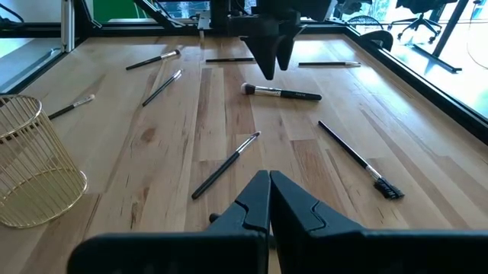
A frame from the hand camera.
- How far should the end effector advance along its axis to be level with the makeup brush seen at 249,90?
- The makeup brush seen at 249,90 is 34.4 centimeters ahead.
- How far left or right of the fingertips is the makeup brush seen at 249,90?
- Approximately 1.0 centimeters left.
